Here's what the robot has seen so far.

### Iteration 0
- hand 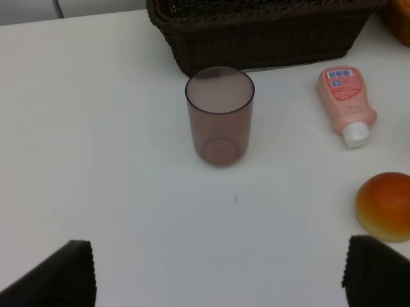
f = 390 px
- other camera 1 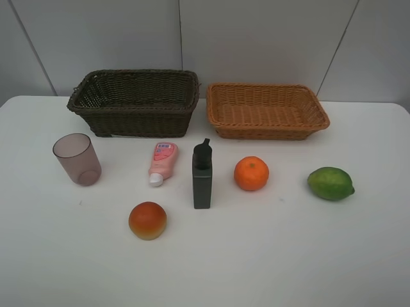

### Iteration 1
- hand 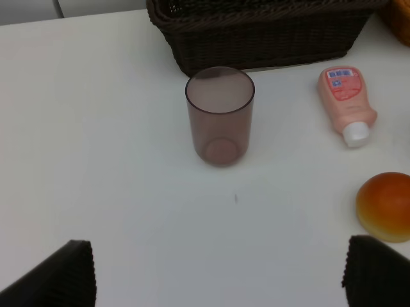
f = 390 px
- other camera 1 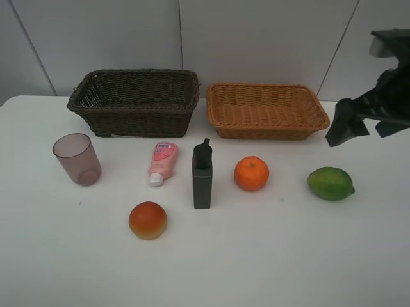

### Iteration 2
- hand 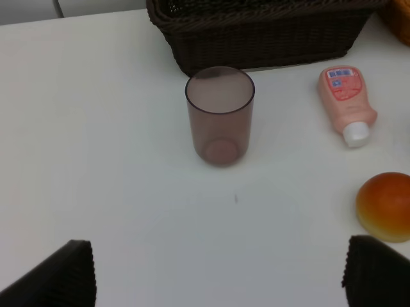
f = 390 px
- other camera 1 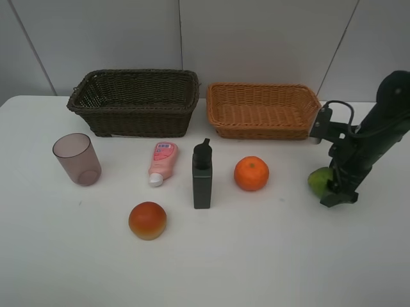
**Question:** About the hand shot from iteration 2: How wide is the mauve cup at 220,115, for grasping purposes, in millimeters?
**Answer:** 62 millimetres.

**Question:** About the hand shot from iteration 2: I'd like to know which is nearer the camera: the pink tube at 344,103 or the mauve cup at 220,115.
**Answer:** The mauve cup.

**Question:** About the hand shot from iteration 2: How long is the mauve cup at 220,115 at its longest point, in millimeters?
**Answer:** 106 millimetres.

